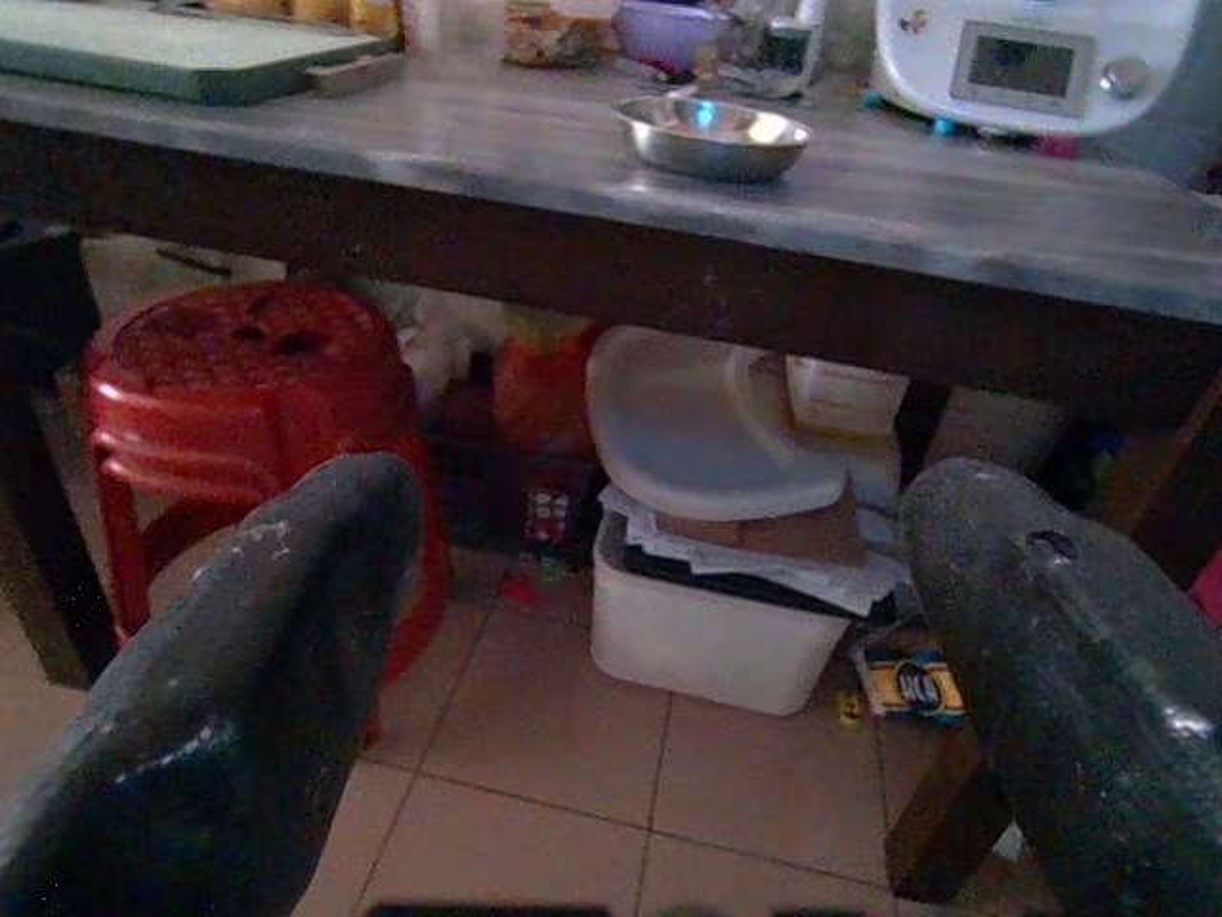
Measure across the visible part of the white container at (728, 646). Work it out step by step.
Actual size ≈ 30.5 cm
Edges: (594, 586), (815, 686)
Size in pixels = sqrt((815 - 594)^2 + (686 - 586)^2) = 243 px
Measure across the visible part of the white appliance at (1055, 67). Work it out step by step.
Actual size ≈ 27.5 cm
Edges: (875, 67), (1175, 67)
Size in pixels = 1175 - 875 = 300 px
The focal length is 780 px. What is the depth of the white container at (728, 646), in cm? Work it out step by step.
Depth = focal length * actual size / size in pixels = 780 * 30.5 / 243 = 97.9 cm
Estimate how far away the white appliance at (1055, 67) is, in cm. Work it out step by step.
Depth = focal length * actual size / size in pixels = 780 * 27.5 / 300 = 71.5 cm
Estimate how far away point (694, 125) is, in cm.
56.2
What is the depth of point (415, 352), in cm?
102.9
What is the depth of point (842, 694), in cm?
103.9
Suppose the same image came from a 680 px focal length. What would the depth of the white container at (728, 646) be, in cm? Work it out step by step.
Depth = focal length * actual size / size in pixels = 680 * 30.5 / 243 = 85.3 cm
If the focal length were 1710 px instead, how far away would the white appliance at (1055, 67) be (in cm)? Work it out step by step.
Depth = focal length * actual size / size in pixels = 1710 * 27.5 / 300 = 156.8 cm
